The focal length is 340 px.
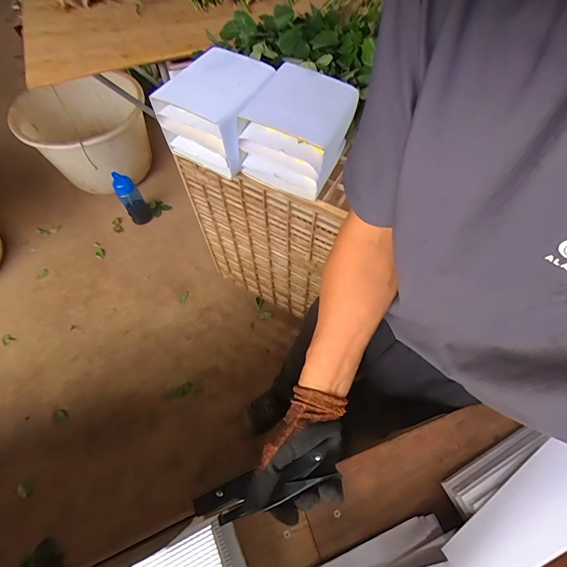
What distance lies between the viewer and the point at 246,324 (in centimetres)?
139.3

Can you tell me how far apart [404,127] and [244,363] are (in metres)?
1.167

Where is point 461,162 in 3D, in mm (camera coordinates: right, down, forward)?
(119, -81, 225)

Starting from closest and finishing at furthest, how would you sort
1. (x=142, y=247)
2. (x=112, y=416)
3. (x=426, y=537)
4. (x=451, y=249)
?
1. (x=451, y=249)
2. (x=426, y=537)
3. (x=112, y=416)
4. (x=142, y=247)

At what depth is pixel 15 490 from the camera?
43.99 inches

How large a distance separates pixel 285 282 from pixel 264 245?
0.190 metres

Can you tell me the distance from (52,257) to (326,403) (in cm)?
169.2

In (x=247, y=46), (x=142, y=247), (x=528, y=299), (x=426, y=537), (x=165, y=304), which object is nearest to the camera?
(x=528, y=299)

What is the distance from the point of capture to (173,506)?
1.108 m

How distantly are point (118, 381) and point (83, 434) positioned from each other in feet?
0.648

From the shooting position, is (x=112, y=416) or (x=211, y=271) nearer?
(x=112, y=416)

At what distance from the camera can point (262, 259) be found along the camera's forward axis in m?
1.113

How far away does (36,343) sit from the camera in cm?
138.6

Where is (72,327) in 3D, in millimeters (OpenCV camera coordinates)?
(-894, 188, 1428)

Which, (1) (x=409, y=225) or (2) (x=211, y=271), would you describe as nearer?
(1) (x=409, y=225)

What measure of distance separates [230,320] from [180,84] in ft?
2.944

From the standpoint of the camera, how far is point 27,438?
1188 millimetres

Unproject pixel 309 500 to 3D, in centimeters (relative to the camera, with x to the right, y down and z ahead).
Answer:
(2.6, 22.3, 34.6)

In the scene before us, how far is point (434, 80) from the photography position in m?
0.204

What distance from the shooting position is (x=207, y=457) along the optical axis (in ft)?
3.895

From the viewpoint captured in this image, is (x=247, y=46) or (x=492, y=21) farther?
(x=247, y=46)

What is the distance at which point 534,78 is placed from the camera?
0.171 metres

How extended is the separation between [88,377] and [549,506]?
139.4 centimetres
